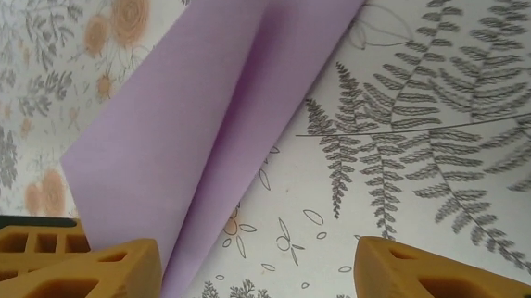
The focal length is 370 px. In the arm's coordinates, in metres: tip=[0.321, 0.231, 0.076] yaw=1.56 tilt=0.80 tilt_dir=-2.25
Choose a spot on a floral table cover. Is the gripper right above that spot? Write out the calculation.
Floral table cover: at (416, 143)
Going straight down, the gripper lands at: (357, 212)
Gap right in the picture ≈ 0.022 m
Gap up in the picture ≈ 0.027 m
Picture right, in the arm's axes = (cos(yaw), sin(yaw)) = (cos(1.56), sin(1.56)) = (0.011, 1.000)
Picture up, in the arm's axes = (-sin(yaw), cos(yaw)) = (-1.000, 0.011)
Move = gap right × picture right + gap up × picture up = 0.022 × (0.011, 1.000) + 0.027 × (-1.000, 0.011) = (-0.027, 0.022) m
New position = tip + move = (0.321, 0.231) + (-0.027, 0.022) = (0.294, 0.253) m
Length of the move = √((-0.027)² + 0.022²) = 0.035 m
Lined up (within 0.02 m)? 0.035 ≥ 0.02, so no
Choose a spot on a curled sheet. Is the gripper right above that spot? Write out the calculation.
Curled sheet: at (222, 83)
Going straight down, the gripper lands at: (357, 212)
Gap right in the picture ≈ -0.036 m
Gap up in the picture ≈ 0.050 m
Picture right, in the arm's axes = (cos(yaw), sin(yaw)) = (cos(1.56), sin(1.56)) = (0.011, 1.000)
Picture up, in the arm's axes = (-sin(yaw), cos(yaw)) = (-1.000, 0.011)
Move = gap right × picture right + gap up × picture up = -0.036 × (0.011, 1.000) + 0.050 × (-1.000, 0.011) = (-0.050, -0.035) m
New position = tip + move = (0.321, 0.231) + (-0.050, -0.035) = (0.271, 0.196) m
Length of the move = √((-0.050)² + (-0.035)²) = 0.061 m
Lined up (within 0.02 m)? 0.061 ≥ 0.02, so no
